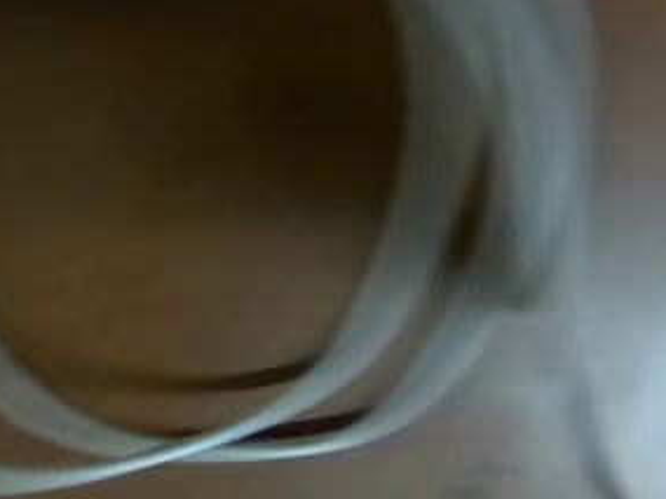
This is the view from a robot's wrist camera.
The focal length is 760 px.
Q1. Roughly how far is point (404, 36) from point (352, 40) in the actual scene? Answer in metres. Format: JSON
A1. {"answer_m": 0.008}

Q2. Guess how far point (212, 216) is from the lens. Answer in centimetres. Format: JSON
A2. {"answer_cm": 12.6}

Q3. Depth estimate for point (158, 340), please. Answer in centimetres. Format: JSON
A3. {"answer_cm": 13.4}

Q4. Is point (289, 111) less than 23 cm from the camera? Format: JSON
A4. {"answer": true}

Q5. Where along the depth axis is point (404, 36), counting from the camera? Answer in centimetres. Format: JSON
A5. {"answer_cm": 11.6}

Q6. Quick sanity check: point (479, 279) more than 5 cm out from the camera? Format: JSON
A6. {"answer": true}

